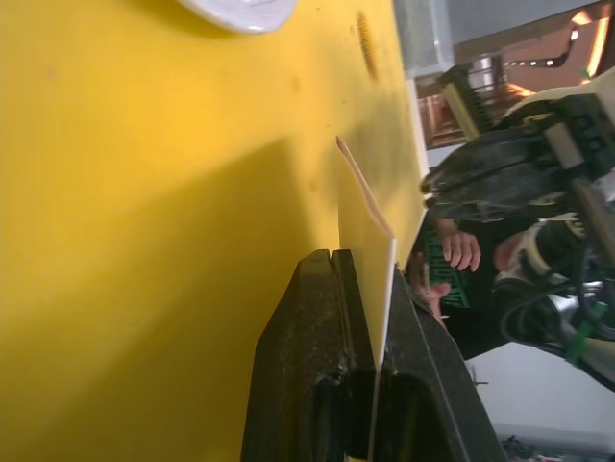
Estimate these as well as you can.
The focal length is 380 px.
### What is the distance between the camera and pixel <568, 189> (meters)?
0.158

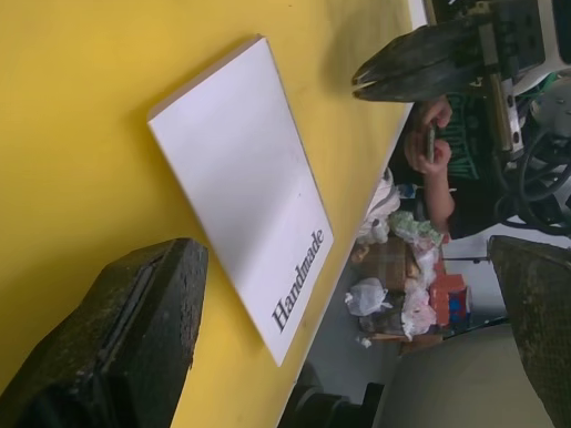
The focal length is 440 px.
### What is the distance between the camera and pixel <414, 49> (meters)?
0.194

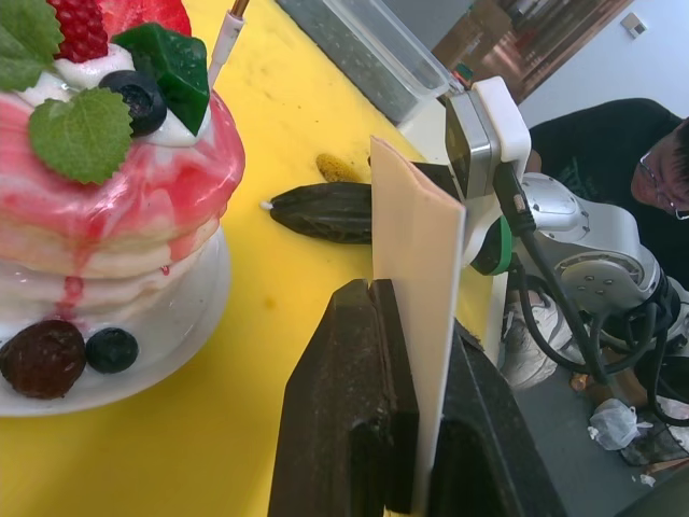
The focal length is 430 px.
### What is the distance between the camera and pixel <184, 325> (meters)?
0.138

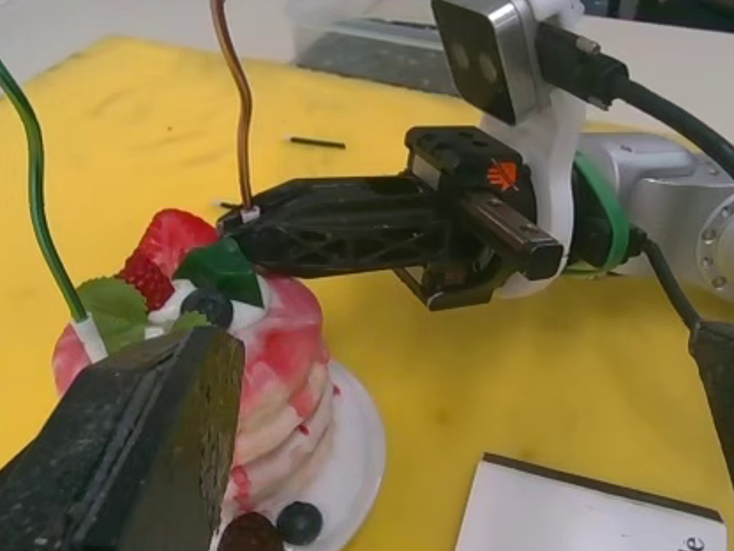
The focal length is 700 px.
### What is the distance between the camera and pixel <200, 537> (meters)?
0.080

